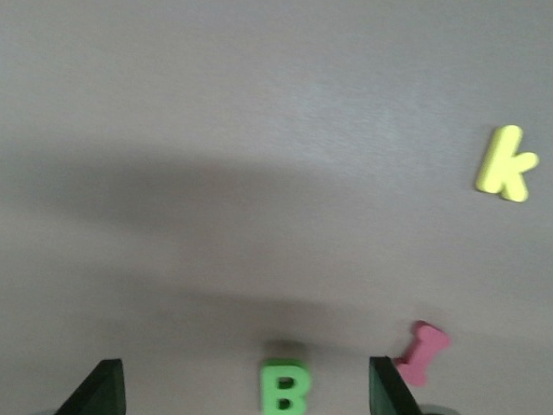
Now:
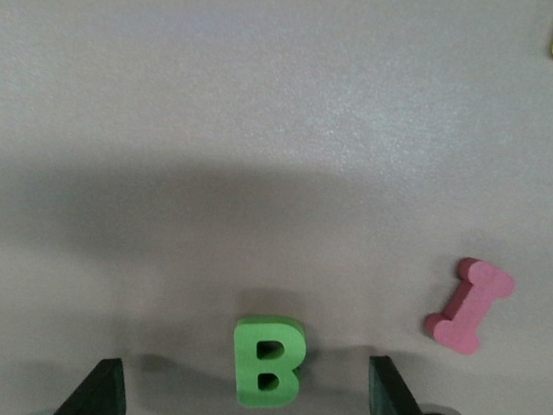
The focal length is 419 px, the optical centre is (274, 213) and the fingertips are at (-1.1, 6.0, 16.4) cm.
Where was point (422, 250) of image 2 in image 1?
[389, 315]
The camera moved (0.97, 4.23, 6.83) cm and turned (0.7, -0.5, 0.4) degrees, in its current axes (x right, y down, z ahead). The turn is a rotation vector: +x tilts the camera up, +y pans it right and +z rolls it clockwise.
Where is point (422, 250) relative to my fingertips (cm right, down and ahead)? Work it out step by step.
In image 1: (389, 315)
Lens distortion: small
With the camera's turn undone = (389, 315) rotated by (-0.7, 0.5, -0.4) degrees = (394, 320)
Parallax in y = 320 - 250 = 70 px
Pixels from centre = 320 - 213 = 107 px
Depth = (focal length * move down - pixels from centre * move ahead) / parallax = (419 * 4.23 - 107 * 6.83) / 70 = (1772.37 - 730.81) / 70 = 1041.56 / 70 = 14.9 cm
Right of the camera = (x - centre x) * depth / focal length = (422 - 274) * 14.9 / 419 = 5.3 cm
Down from the camera = (y - centre y) * depth / focal length = (250 - 213) * 14.9 / 419 = 1.3 cm
Offset = (right, down, depth) - fingertips = (5.3, 1.3, 14.9) - (-1.1, 6.0, 16.4) = (6.4, -4.7, -1.5) cm
Is that point where the fingertips would close? no
